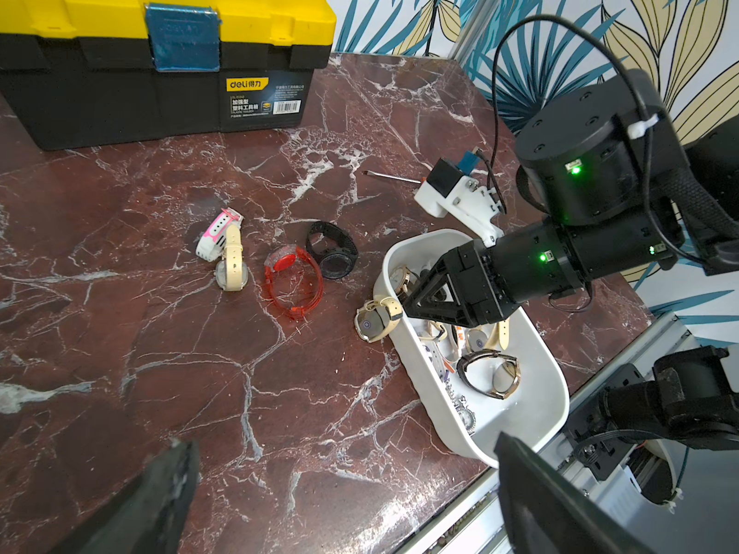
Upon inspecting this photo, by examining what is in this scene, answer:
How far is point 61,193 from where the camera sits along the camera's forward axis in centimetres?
31.1

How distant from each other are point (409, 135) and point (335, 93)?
0.16 metres

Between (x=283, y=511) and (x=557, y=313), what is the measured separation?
0.48 m

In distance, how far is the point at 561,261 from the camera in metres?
0.24

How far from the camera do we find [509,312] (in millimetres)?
274

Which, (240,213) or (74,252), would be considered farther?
(240,213)

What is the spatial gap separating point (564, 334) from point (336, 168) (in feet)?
1.42

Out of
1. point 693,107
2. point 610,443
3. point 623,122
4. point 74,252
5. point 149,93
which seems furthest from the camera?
point 693,107

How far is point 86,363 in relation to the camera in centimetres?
25.9

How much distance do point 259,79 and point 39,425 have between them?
40.2 cm

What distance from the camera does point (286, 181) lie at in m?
0.44

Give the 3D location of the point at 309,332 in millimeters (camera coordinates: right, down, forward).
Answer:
(-71, 59, 353)

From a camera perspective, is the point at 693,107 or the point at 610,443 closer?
the point at 610,443

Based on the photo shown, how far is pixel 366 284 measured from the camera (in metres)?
0.41

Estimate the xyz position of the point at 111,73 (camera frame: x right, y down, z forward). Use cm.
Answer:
(-26.1, -19.2, 29.1)

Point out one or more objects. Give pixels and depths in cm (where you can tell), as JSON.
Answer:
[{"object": "pink-white band", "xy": [215, 232]}, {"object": "red watch", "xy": [294, 283], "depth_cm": 37.1}, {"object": "beige watch", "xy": [232, 261], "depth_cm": 28.7}]

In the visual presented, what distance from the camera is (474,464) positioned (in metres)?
0.36

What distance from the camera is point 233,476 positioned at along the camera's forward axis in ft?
0.88
